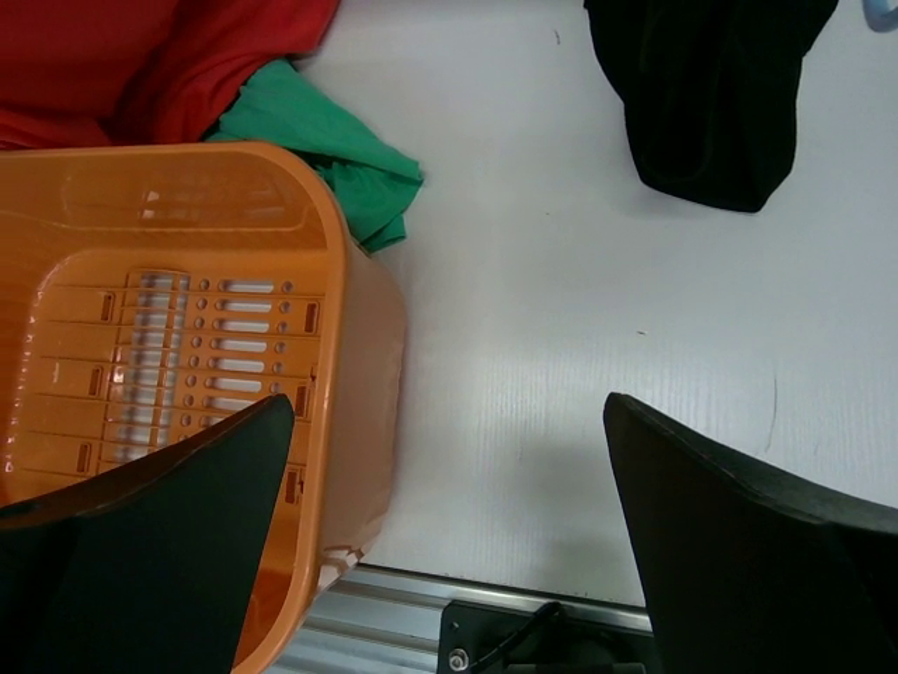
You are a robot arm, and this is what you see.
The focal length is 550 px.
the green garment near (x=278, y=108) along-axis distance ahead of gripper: 33.2 centimetres
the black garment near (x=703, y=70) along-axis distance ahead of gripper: 17.2 centimetres
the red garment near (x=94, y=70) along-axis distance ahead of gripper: 30.4 centimetres
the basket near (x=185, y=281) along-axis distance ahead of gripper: 24.7 centimetres
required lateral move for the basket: left
